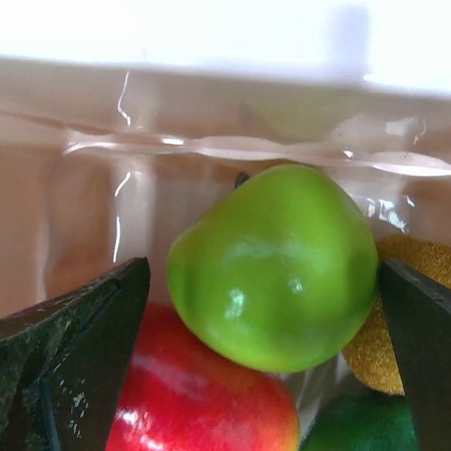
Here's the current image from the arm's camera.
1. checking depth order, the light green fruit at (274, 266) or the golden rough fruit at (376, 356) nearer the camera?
the light green fruit
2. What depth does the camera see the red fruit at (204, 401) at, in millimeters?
145 mm
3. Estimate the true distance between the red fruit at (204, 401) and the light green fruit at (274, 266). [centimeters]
6.3 cm
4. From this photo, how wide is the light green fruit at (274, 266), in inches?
2.9 in
